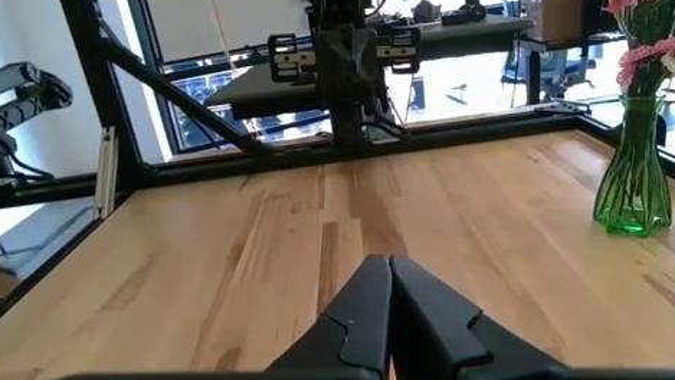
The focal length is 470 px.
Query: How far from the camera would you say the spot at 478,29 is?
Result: 1.09 metres.
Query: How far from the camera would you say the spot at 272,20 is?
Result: 3.06 metres.
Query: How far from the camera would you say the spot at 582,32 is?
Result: 2.24 metres.
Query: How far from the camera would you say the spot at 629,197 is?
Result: 0.43 metres.
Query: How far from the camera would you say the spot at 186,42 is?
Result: 3.08 metres.
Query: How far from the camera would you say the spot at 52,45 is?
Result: 3.14 metres.
